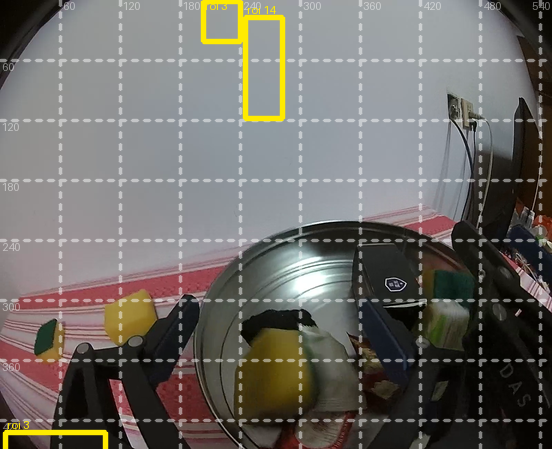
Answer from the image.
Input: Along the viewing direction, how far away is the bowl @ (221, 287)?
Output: 17.7 cm
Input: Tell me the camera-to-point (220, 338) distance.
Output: 15.8 cm
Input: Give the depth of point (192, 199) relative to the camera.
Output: 31.0 cm
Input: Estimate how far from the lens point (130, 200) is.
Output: 27.8 cm
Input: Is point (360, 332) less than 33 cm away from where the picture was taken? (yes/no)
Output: yes
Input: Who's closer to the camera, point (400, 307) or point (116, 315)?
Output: point (400, 307)
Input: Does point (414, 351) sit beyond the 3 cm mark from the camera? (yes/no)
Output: yes
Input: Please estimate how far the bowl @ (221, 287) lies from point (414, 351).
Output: 15.5 cm
